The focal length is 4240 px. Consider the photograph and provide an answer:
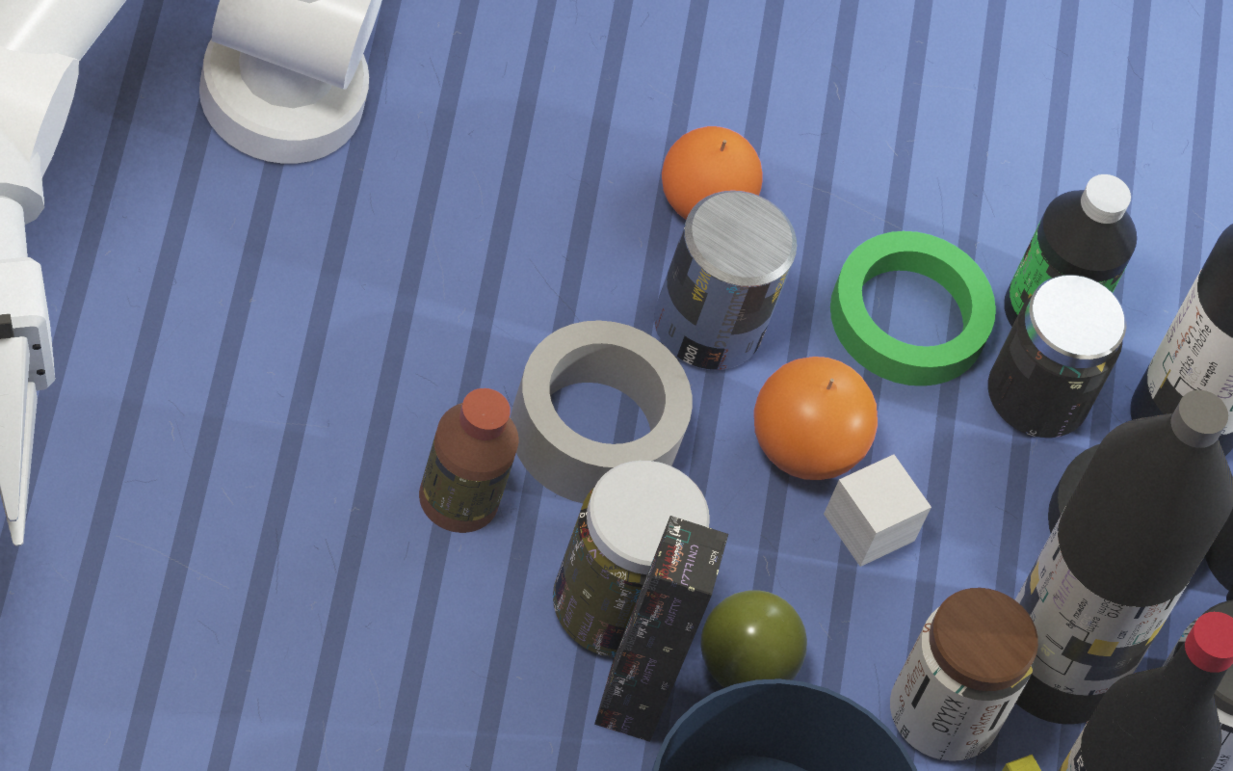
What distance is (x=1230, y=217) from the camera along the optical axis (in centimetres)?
294.8

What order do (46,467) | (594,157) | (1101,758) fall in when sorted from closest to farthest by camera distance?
(1101,758) < (46,467) < (594,157)

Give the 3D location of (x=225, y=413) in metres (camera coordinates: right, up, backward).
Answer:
(-0.250, -0.018, -2.710)

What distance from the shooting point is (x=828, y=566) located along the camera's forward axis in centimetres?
273.4

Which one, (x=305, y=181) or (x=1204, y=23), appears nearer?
(x=305, y=181)

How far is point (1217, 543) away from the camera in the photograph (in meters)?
2.772

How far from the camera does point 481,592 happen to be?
8.779ft

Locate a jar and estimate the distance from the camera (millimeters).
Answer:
(964, 674), 2586 millimeters

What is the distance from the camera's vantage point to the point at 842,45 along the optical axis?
2.964m

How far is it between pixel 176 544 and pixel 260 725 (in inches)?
5.33

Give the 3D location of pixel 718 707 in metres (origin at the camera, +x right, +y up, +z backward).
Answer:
(0.062, -0.196, -2.574)

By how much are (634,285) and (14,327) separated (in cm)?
60.5

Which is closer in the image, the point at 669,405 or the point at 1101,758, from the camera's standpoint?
the point at 1101,758

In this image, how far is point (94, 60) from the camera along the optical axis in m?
2.837

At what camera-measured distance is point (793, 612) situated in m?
2.643

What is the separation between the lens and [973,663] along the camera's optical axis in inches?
101.94

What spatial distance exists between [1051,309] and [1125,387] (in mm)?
131

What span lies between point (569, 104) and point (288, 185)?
211 millimetres

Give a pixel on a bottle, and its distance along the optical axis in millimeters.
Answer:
(1077,241), 2771 millimeters
